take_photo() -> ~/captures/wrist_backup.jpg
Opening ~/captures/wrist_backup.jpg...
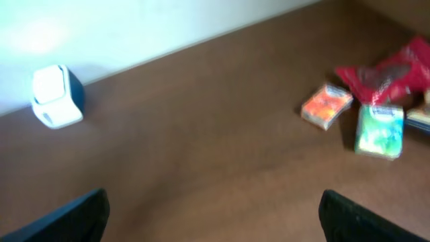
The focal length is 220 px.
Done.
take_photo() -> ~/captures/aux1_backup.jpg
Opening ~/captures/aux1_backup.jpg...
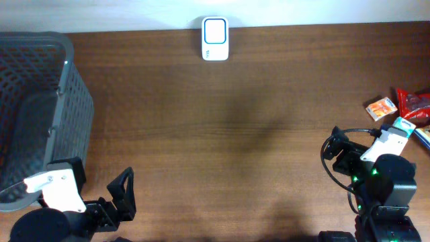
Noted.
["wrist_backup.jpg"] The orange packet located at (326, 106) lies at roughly 0.38 m from the camera.
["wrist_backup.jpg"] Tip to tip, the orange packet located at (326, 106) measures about 0.09 m.
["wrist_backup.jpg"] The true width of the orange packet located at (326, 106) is 0.06 m.
